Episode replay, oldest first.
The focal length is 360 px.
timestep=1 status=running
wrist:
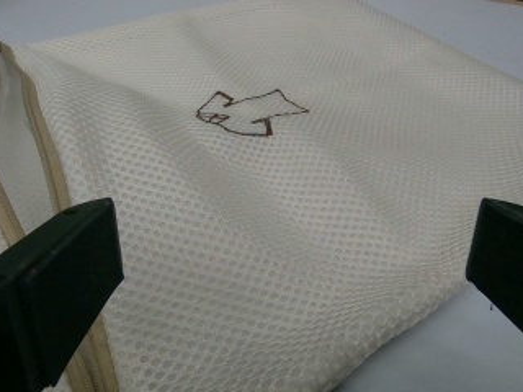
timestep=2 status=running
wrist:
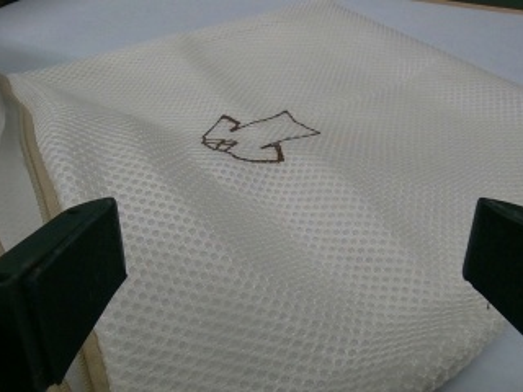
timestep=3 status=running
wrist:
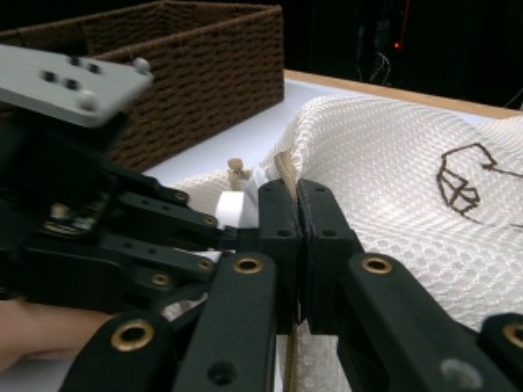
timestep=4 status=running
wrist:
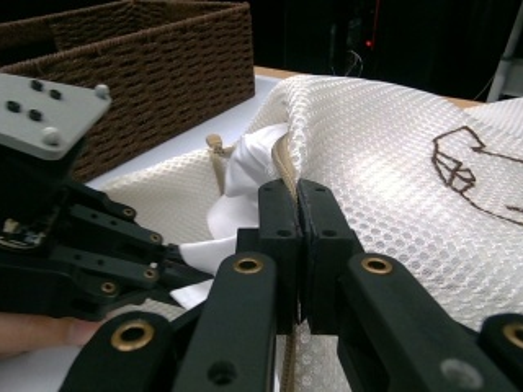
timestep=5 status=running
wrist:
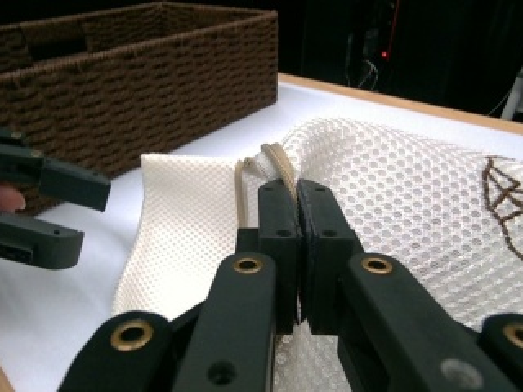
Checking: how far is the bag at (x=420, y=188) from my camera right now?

7.5 inches

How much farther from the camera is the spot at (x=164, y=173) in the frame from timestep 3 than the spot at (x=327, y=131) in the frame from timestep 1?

6.2 inches

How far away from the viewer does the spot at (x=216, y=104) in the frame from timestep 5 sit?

17.1 inches

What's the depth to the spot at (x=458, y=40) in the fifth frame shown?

55.1 inches

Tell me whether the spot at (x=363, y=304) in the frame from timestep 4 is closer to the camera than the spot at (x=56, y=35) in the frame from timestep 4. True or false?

true

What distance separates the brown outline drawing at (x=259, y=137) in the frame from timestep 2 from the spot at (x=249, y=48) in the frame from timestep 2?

4.8 inches

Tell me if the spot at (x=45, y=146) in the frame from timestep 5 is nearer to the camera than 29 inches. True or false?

true

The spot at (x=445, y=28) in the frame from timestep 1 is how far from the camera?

12.7 inches

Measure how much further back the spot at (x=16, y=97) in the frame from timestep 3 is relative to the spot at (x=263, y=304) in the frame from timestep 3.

1.7 inches

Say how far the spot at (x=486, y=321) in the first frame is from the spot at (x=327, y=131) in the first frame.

4.8 inches

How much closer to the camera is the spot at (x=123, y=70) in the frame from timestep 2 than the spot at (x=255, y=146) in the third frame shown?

5.3 inches

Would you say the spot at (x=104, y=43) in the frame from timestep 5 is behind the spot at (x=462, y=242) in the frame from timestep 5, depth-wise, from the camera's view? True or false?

true

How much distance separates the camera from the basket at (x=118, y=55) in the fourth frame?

13.4 inches

